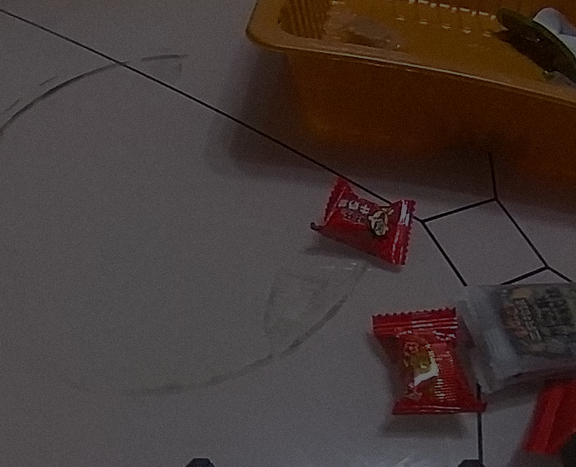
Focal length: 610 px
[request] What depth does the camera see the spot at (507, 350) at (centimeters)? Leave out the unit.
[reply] 21.4
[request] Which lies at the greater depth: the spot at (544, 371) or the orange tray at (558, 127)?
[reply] orange tray at (558, 127)
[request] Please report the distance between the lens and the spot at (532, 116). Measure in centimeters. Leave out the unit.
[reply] 27.1
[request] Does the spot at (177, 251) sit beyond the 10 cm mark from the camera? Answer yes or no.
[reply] yes
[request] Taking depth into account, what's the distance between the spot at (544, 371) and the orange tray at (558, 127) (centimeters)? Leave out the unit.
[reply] 12.6
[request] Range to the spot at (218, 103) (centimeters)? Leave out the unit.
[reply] 32.9
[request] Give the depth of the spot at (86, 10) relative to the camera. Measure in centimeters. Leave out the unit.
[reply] 39.3
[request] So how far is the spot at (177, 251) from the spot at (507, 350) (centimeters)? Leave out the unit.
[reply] 14.4
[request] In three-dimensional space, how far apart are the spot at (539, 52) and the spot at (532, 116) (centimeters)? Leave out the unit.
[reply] 12.9
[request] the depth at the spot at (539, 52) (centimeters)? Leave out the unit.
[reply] 37.0
